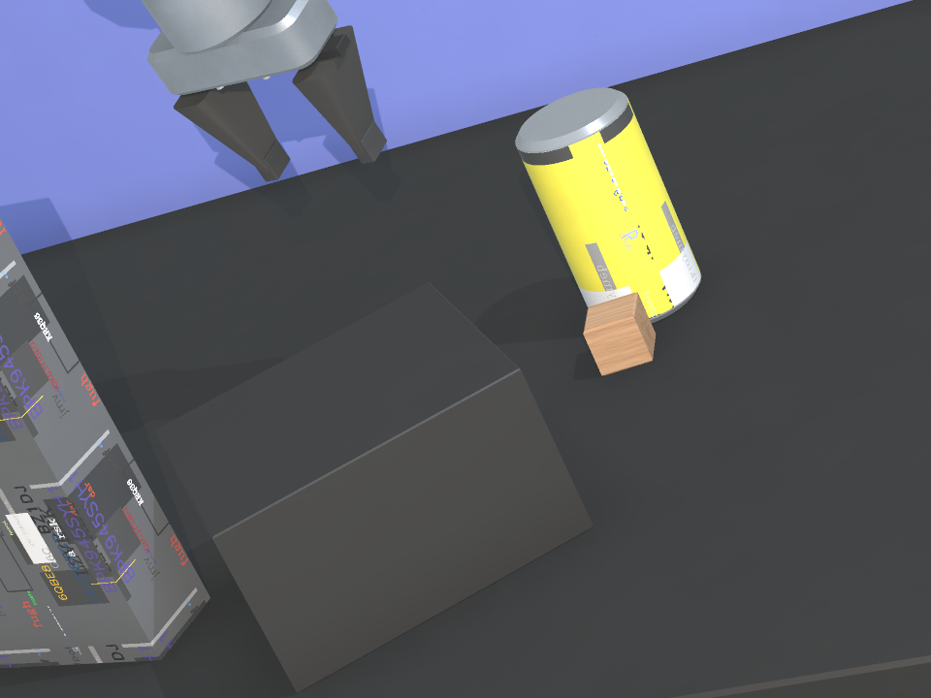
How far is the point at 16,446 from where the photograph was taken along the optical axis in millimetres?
1160

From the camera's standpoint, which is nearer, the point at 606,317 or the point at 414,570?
the point at 414,570

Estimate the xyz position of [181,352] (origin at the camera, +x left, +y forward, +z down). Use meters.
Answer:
(0.187, 1.563, 0.002)

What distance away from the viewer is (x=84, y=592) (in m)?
1.20

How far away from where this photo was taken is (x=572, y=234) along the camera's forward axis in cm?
129.3

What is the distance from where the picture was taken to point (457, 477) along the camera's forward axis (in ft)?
3.66

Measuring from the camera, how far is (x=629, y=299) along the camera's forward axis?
128.0 centimetres

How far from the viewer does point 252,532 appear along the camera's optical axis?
1.09 meters

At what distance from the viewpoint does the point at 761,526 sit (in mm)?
1084

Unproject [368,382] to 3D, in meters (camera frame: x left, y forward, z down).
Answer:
(0.048, 1.164, 0.016)

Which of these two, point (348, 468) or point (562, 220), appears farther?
point (562, 220)

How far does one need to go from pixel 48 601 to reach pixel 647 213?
380 mm

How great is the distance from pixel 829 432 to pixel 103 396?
0.59m

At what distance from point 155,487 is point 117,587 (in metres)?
0.21

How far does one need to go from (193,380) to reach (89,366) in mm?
126

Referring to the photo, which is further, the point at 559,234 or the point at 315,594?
the point at 559,234

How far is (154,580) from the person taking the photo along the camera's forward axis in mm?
1210
